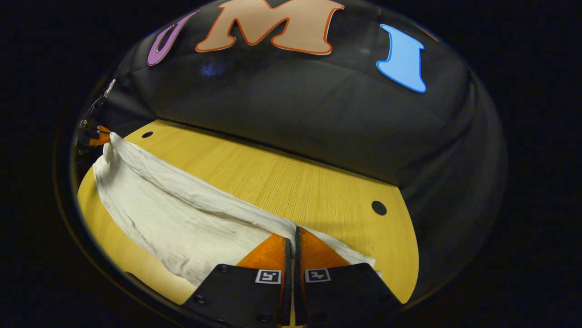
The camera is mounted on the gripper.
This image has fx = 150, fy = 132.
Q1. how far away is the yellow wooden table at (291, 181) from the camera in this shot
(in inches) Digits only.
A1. 12.6

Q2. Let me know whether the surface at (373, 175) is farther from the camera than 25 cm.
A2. yep

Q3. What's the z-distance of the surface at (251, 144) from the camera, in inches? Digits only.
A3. 15.6

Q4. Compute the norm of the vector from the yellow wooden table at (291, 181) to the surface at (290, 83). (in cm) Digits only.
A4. 24.0

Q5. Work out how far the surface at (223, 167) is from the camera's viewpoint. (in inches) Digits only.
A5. 11.7

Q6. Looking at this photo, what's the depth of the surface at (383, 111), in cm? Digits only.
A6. 24.7

